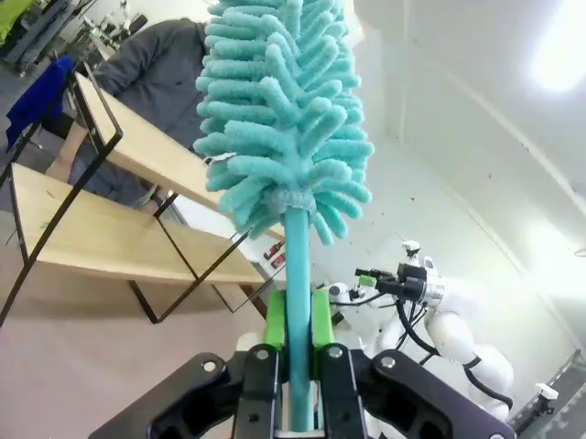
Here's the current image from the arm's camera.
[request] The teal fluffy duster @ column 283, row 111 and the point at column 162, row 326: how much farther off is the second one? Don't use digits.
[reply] fifty-nine centimetres
